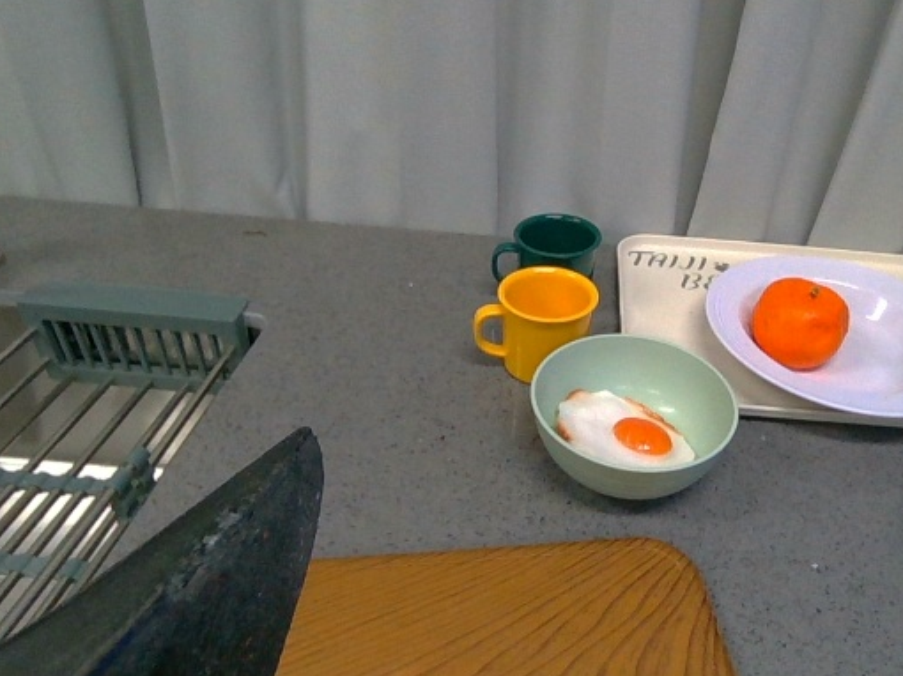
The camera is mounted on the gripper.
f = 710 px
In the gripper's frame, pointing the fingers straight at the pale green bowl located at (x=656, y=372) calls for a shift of 7.0 cm to the right and 22.0 cm down.
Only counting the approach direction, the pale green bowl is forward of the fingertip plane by 35.0 cm.
